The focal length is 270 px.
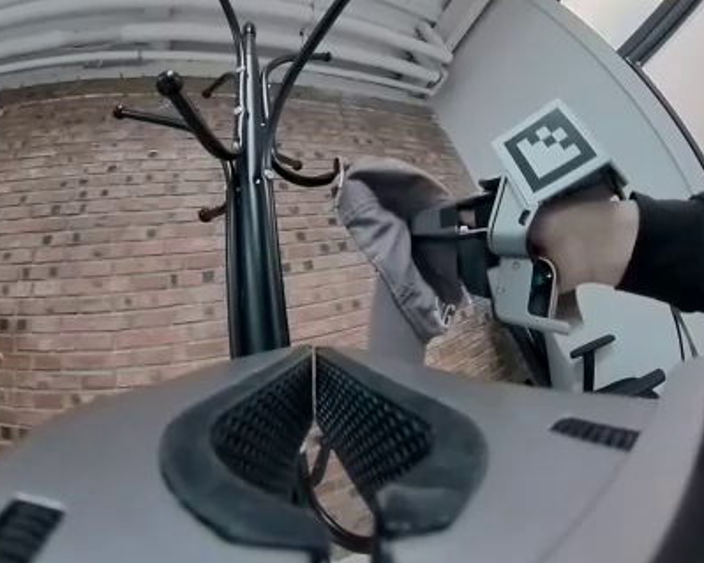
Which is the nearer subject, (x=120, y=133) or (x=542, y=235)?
(x=542, y=235)

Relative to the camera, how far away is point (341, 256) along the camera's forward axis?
1.055 metres

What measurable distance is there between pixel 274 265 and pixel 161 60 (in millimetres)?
1394

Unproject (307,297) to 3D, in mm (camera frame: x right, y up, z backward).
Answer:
(-155, -59, -944)

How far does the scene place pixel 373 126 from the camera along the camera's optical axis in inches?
55.54

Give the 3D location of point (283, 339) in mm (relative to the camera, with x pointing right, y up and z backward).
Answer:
(-51, -45, -199)

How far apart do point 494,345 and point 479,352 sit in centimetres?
14.0

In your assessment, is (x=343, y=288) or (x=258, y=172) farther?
(x=343, y=288)

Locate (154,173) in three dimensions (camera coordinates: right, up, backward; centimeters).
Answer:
(-73.1, 37.5, -76.5)

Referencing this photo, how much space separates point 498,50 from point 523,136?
6.358 feet

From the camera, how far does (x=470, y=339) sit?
1264 mm

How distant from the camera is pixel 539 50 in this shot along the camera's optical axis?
1.051m

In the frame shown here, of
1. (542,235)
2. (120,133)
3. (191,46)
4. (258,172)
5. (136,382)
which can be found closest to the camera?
(542,235)

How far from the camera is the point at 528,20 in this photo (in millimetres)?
1003

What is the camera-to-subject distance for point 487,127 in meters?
1.514

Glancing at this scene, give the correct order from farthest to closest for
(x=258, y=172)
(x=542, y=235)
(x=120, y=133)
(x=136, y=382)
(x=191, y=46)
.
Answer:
(x=191, y=46) > (x=120, y=133) > (x=136, y=382) > (x=258, y=172) > (x=542, y=235)

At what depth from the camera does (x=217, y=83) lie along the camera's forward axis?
0.370 m

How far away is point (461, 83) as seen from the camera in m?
1.550

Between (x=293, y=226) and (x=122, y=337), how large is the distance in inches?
27.44

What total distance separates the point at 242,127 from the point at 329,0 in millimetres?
1654

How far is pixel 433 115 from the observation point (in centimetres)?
180.0

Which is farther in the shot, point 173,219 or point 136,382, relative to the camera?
point 173,219

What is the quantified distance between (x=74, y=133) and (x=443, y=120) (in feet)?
7.464
